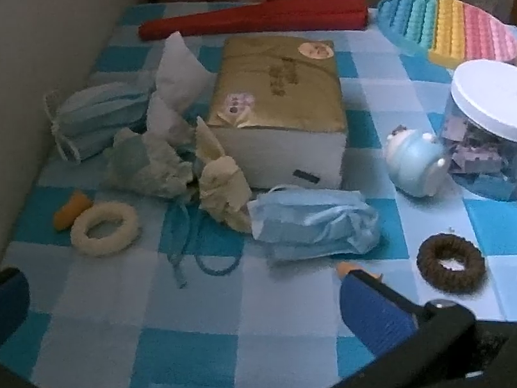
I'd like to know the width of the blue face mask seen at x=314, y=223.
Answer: 4.3 cm
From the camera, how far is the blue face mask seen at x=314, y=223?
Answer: Its depth is about 28.1 cm.
